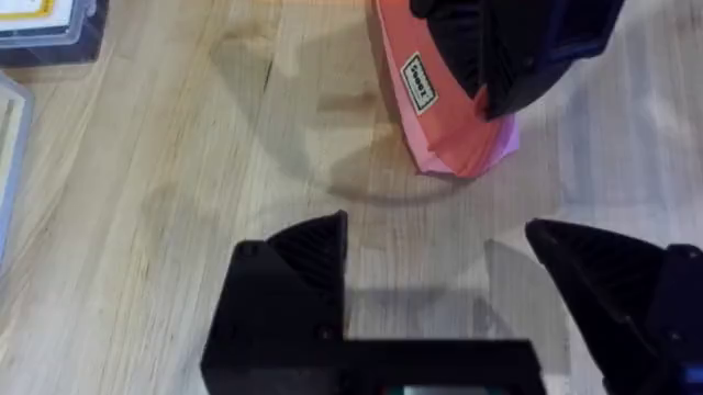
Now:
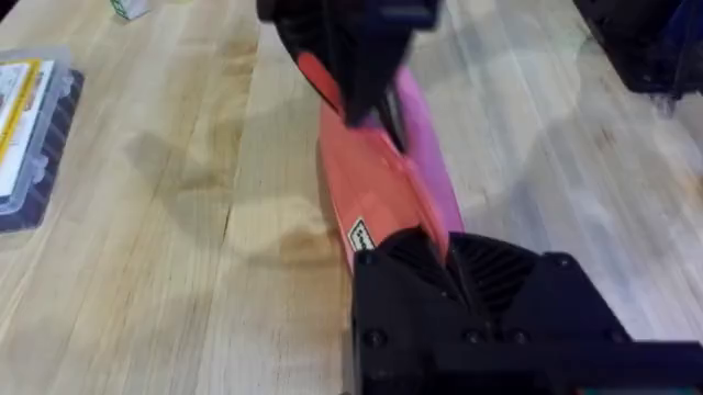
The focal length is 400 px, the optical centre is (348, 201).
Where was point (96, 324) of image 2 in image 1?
[150, 155]
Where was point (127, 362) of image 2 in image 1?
[178, 190]
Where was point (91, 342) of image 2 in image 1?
[148, 170]
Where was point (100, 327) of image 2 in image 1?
[154, 158]
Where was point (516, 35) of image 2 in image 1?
out of view
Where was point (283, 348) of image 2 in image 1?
[313, 195]
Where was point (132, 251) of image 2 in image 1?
[180, 94]
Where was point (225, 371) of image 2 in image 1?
[261, 208]
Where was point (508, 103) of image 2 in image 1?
out of view
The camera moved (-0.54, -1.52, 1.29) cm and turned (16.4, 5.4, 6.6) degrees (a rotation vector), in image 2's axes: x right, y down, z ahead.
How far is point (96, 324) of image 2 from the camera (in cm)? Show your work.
In image 1: (150, 155)
Lens distortion: small
With the camera's turn undone = (150, 155) rotated by (-16.4, -5.4, -6.6) degrees = (99, 298)
Disparity in y = 298 - 324 = -26 px
Pixels from centre = 298 - 201 = 97 px
Depth = (focal length * move down - pixels from centre * move ahead) / disparity = (400 * (-1.52) - 97 * 1.29) / (-26) = (-608 - 125.13) / (-26) = -733.13 / (-26) = 28.2 cm
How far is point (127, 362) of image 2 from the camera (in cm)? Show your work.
In image 1: (178, 190)
Lens distortion: small
With the camera's turn undone = (178, 190) rotated by (-16.4, -5.4, -6.6) degrees = (130, 333)
Disparity in y = 333 - 362 = -29 px
Pixels from centre = 333 - 201 = 132 px
Depth = (focal length * move down - pixels from centre * move ahead) / disparity = (400 * (-1.52) - 132 * 1.29) / (-29) = (-608 - 170.28) / (-29) = -778.28 / (-29) = 26.8 cm
